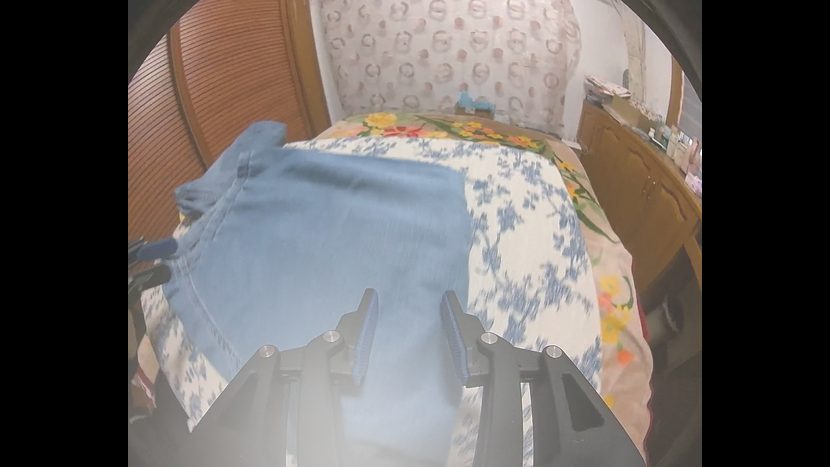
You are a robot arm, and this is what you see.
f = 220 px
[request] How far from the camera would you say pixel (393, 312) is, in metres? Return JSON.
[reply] {"value_m": 0.124}
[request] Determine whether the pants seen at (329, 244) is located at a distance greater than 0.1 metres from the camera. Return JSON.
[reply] {"value": true}
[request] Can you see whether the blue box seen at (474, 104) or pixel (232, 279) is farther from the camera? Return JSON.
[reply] {"value": "blue box seen at (474, 104)"}
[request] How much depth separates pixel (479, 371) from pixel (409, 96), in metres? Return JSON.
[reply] {"value_m": 1.623}
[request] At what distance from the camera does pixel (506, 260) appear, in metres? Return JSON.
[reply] {"value_m": 0.169}
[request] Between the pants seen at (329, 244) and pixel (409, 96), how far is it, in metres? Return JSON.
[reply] {"value_m": 1.977}
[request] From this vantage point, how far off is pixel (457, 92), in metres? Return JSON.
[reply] {"value_m": 1.546}
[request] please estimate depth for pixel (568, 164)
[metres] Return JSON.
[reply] {"value_m": 0.773}
